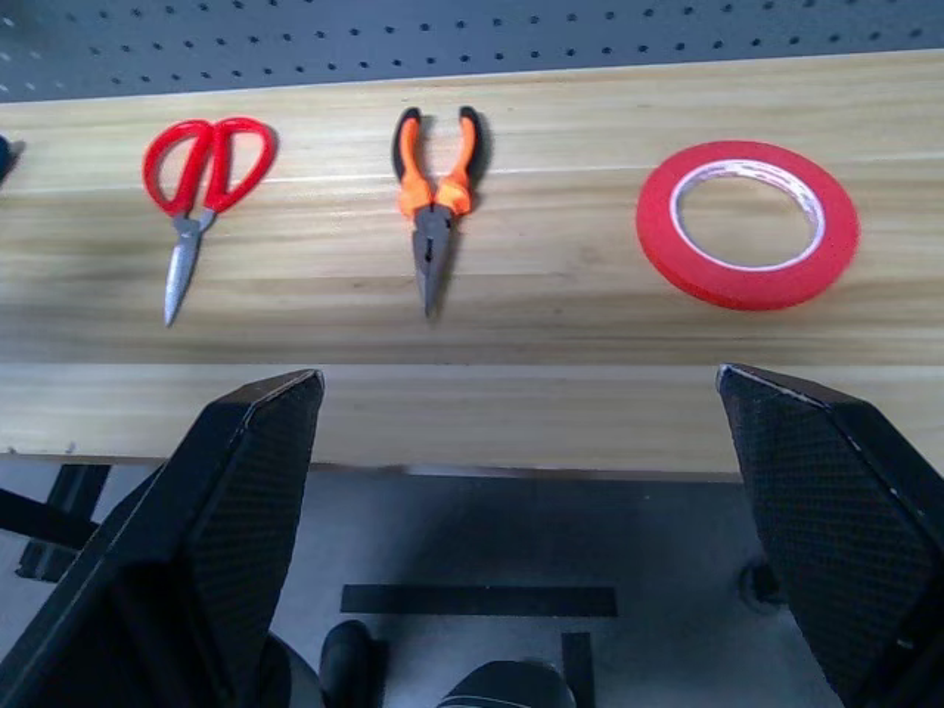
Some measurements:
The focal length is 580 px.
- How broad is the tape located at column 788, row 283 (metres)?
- 0.113 m.
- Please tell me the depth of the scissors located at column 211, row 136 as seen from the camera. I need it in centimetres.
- 39.7 cm.
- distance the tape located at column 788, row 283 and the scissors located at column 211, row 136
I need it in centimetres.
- 37.3 cm.
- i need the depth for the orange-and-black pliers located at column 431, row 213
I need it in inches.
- 13.0 in.
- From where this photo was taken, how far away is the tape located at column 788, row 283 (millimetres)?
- 290 mm.
